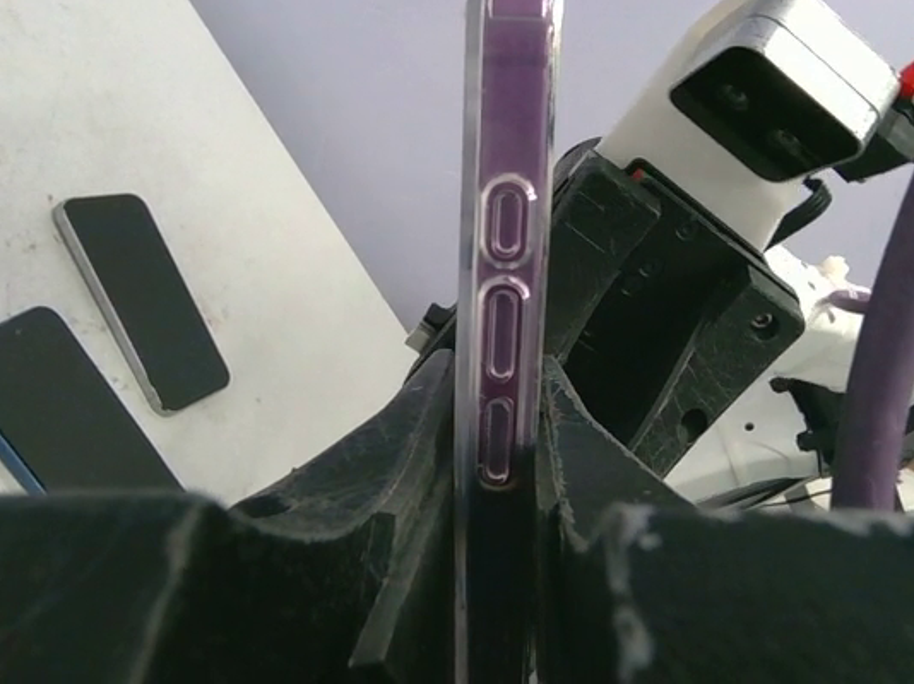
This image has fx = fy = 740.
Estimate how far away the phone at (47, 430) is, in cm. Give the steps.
Real size ~ 6.7 cm
Edge pixels: (4, 462), (108, 387)
Apparent size = sqrt((108 - 4)**2 + (462 - 387)**2) = 128 px
Depth = focal length * real size / apparent size = 740 * 6.7 / 128 = 38.7 cm
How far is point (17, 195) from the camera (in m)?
0.425
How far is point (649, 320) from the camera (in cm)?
21.6
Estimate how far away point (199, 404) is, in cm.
48.4
